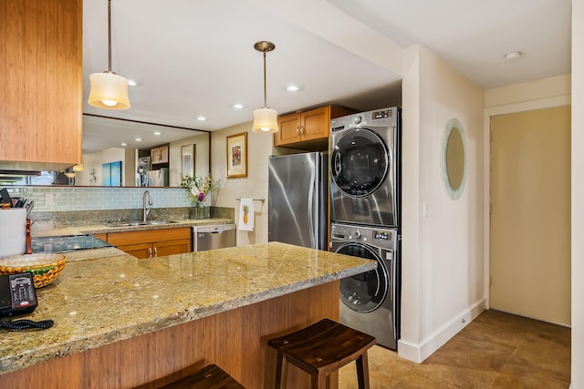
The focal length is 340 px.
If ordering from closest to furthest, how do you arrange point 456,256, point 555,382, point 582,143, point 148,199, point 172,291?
point 172,291
point 582,143
point 555,382
point 456,256
point 148,199

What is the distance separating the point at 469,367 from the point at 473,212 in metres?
1.51

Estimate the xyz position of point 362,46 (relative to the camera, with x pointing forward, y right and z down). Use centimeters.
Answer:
(212, 45, -94)

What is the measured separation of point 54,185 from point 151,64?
7.00ft

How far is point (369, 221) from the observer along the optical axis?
2768 millimetres

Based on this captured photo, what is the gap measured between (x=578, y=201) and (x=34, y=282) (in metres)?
2.38

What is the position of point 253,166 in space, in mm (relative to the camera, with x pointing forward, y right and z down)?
(4102, -472, -344)

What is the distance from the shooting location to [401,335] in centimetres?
259

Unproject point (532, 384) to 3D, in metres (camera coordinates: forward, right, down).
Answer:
(2.21, 1.58, 1.25)

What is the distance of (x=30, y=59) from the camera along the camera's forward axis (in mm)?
1182

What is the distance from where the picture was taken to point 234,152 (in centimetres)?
438

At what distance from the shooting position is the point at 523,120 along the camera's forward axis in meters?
3.36

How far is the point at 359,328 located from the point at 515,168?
2275mm

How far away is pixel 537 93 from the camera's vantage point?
3.23m

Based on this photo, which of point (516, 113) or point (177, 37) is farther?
point (516, 113)

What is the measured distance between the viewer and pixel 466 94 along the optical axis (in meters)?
3.21

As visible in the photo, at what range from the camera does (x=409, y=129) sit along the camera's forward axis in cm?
253

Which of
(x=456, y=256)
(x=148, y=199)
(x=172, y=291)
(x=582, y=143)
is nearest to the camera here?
(x=172, y=291)

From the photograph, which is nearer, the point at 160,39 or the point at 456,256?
the point at 160,39

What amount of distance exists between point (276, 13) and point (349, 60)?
716 mm

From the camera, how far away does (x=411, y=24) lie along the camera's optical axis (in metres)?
2.12

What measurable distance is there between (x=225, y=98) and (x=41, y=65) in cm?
203

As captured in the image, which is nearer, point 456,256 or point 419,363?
point 419,363
